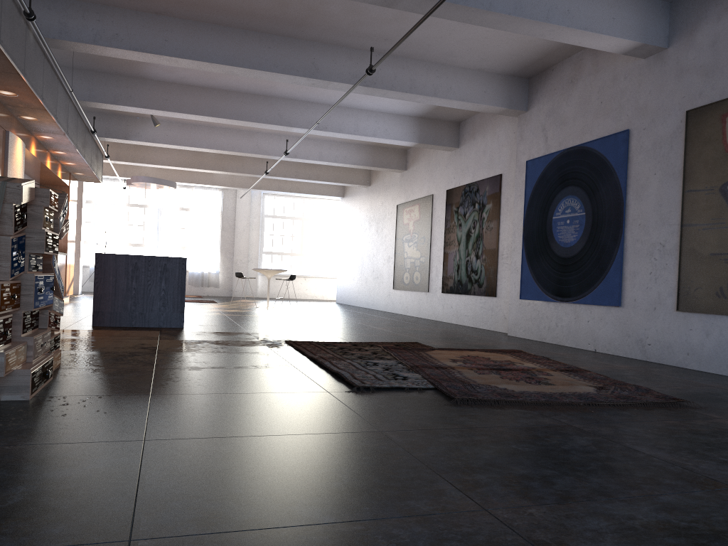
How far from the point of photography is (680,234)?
261 inches

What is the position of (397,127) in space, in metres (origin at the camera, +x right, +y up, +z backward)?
(0.13, 3.04, -12.03)

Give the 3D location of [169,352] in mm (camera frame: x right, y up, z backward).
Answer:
(-2071, -613, -5894)

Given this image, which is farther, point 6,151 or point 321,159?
point 321,159

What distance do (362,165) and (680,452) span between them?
495 inches

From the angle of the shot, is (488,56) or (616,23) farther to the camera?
(488,56)

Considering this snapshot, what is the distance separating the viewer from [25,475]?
2235mm

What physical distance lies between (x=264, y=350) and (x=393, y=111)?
6.92 metres

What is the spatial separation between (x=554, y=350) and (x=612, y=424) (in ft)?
14.3

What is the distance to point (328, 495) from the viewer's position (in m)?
2.17

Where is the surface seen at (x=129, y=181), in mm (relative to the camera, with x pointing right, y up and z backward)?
(-5818, 2336, -13987)

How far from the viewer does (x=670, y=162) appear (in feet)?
22.4

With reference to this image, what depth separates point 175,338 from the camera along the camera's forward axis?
23.4 ft

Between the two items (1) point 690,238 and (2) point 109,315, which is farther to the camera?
(2) point 109,315

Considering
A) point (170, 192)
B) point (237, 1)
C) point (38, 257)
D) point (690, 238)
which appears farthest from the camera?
point (170, 192)

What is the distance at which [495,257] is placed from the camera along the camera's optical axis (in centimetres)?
1085

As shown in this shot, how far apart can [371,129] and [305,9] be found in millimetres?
4377

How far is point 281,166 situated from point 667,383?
13.5m

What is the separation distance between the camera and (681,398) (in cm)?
458

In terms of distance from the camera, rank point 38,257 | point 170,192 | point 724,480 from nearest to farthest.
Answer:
point 724,480 < point 38,257 < point 170,192

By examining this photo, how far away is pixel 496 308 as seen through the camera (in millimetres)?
10773

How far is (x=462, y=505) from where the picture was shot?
2133mm

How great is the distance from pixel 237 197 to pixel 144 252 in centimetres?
363
